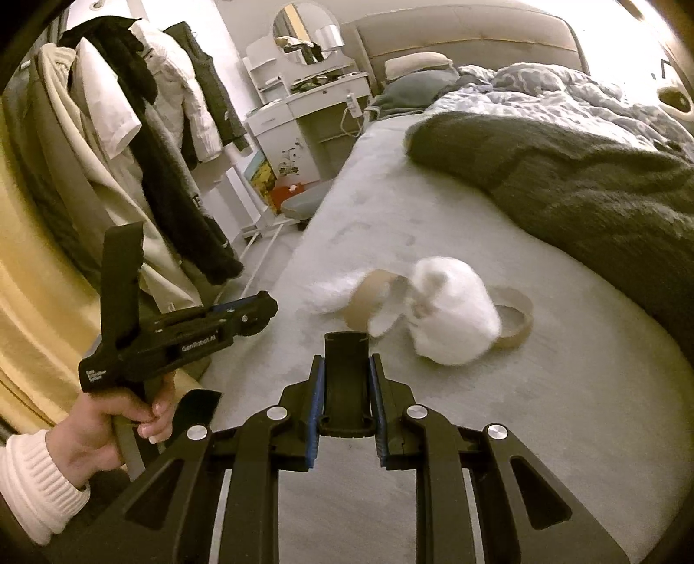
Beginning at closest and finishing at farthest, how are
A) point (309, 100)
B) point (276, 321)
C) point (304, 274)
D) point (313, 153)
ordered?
point (276, 321) → point (304, 274) → point (309, 100) → point (313, 153)

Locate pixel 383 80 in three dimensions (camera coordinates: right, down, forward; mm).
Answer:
(210, -1186, 1141)

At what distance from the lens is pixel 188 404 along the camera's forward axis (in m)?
0.43

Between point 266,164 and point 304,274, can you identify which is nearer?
point 304,274

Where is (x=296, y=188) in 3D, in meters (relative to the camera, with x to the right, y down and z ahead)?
(-0.319, -0.656, 1.578)

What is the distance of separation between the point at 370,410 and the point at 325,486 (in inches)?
3.64

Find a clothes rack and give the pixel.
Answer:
[129, 129]

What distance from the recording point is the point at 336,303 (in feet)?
0.73

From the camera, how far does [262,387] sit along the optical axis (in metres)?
0.21

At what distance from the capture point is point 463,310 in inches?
5.42

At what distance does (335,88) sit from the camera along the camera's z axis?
1.17 m

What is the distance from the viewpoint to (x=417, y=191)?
35.1 cm

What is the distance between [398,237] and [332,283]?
0.11 metres

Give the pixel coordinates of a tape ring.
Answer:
(515, 321)

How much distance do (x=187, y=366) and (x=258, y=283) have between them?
1.597ft

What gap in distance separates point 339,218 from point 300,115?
1343 mm

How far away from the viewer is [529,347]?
148mm

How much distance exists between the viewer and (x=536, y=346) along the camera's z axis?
0.480 feet

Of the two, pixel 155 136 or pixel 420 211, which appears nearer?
pixel 420 211
